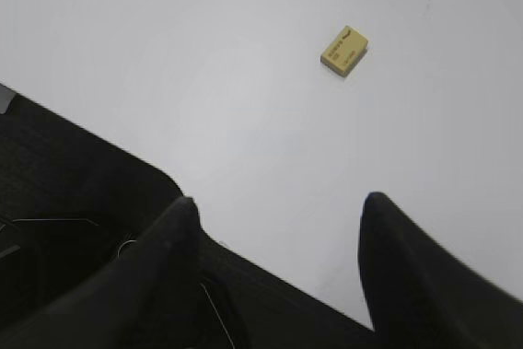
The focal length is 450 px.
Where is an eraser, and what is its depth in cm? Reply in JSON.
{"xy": [345, 52], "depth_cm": 33.0}
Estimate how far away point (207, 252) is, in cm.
95.8
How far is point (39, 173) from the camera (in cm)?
100.5
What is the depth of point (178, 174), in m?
0.314
